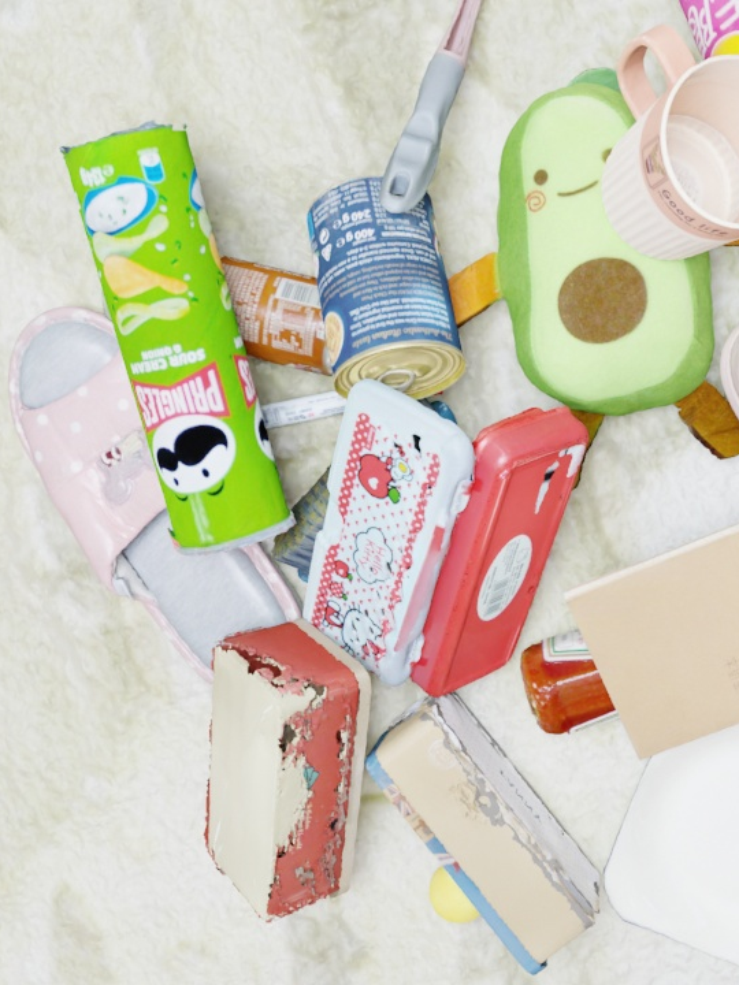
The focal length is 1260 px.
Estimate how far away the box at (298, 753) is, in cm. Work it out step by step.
Opposite edges: (294, 621), (280, 917)
True size across the view: about 17.9 cm
Size in the image = sqrt((294 - 280)^2 + (917 - 621)^2) = 296 px
Depth = focal length * true size / size in the image = 1260 * 17.9 / 296 = 76.2 cm
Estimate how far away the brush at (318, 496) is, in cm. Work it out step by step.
Opposite edges: (437, 397), (281, 563)
True size across the view: about 14.2 cm
Size in the image = sqrt((437 - 281)^2 + (563 - 397)^2) = 228 px
Depth = focal length * true size / size in the image = 1260 * 14.2 / 228 = 78.5 cm
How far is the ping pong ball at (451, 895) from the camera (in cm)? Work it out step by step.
Opposite edges: (433, 873), (471, 922)
True size across the view: about 4.0 cm
Size in the image = sqrt((471 - 433)^2 + (922 - 873)^2) = 62 px
Depth = focal length * true size / size in the image = 1260 * 4.0 / 62 = 81.3 cm
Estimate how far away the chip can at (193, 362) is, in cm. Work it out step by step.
Opposite edges: (122, 132), (237, 546)
True size across the view: about 24.4 cm
Size in the image = sqrt((237 - 122)^2 + (546 - 132)^2) = 430 px
Depth = focal length * true size / size in the image = 1260 * 24.4 / 430 = 71.5 cm
